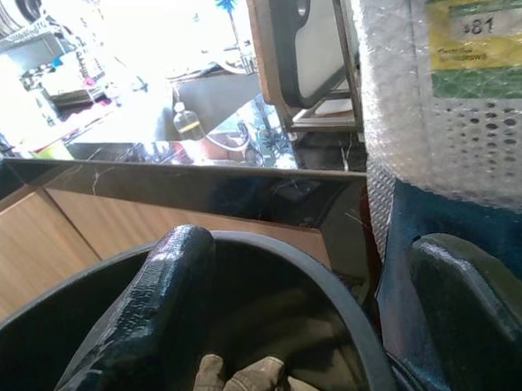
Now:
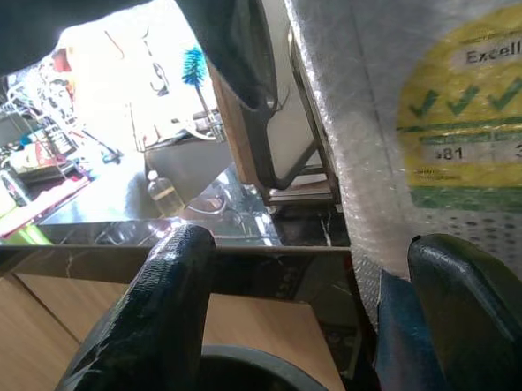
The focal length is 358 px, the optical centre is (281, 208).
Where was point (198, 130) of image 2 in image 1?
[227, 62]
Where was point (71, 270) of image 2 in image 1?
[97, 187]
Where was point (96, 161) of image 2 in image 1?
[125, 88]
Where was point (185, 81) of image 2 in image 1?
[218, 4]
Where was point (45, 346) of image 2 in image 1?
[71, 260]
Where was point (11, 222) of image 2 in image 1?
[42, 140]
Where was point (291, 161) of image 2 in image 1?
[317, 83]
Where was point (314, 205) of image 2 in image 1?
[336, 134]
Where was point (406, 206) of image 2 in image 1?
[426, 94]
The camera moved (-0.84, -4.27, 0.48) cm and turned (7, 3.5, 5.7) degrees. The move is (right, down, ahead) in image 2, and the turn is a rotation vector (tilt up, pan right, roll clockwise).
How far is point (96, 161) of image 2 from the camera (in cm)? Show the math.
In image 1: (125, 88)
Lens distortion: small
With the camera's turn undone = (125, 88) rotated by (-7, -3.5, -5.7) degrees = (94, 149)
Parallax in y = 149 − 161 = -12 px
Pixels from centre = 149 − 208 = -59 px
Depth = (focal length × move down − pixels from centre × move ahead) / parallax = (358 × (-4.27) − (-59) × 0.48) / (-12) = (-1528.66 − (-28.32)) / (-12) = -1500.34 / (-12) = 125.0 cm
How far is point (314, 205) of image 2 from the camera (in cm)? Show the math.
In image 1: (336, 134)
Lens distortion: small
With the camera's turn undone = (336, 134) rotated by (-7, -3.5, -5.7) degrees = (308, 175)
Parallax in y = 175 − 205 = -30 px
Pixels from centre = 175 − 208 = -33 px
Depth = (focal length × move down − pixels from centre × move ahead) / parallax = (358 × (-4.27) − (-33) × 0.48) / (-30) = (-1528.66 − (-15.84)) / (-30) = -1512.82 / (-30) = 50.4 cm
